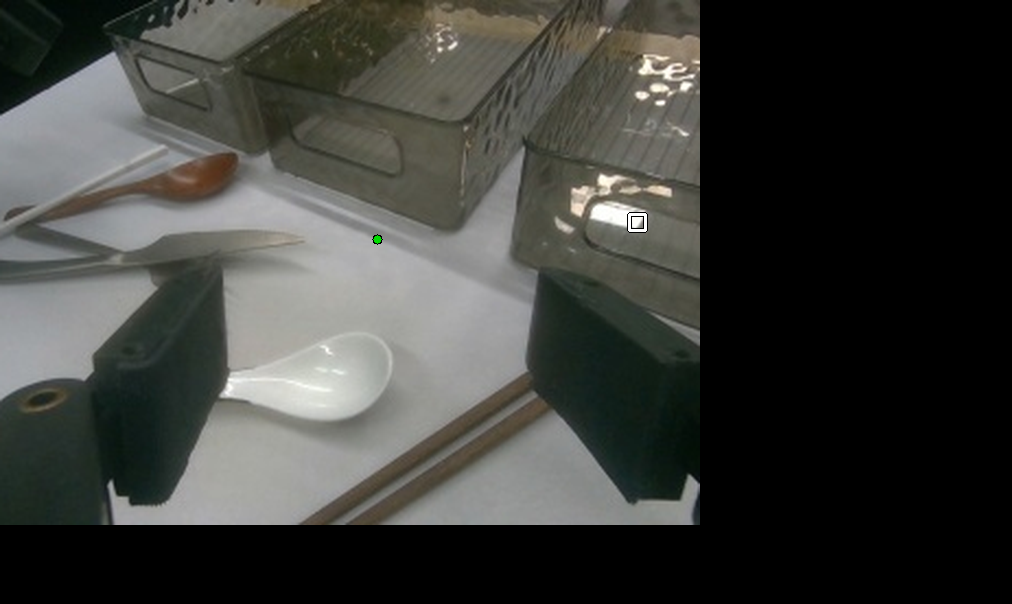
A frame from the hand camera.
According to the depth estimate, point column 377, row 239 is 0.291 m from the camera.
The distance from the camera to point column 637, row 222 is 0.270 m.
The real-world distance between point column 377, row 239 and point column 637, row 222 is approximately 0.146 m.
